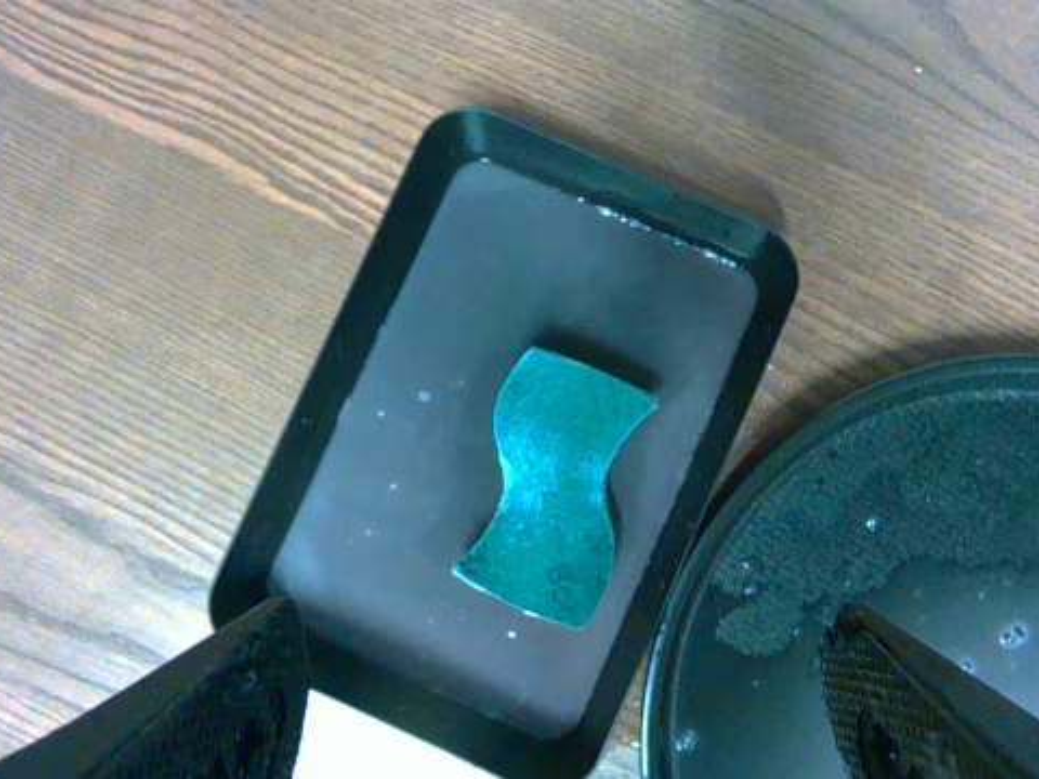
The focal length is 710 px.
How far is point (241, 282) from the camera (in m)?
0.364
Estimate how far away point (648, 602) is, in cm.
33.6
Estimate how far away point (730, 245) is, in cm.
35.1
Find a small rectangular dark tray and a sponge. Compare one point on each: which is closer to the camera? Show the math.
Small rectangular dark tray: pixel (540, 249), depth ≈ 36.1 cm
Sponge: pixel (568, 412), depth ≈ 32.5 cm
Compare the depths: 32.5 < 36.1
Answer: sponge
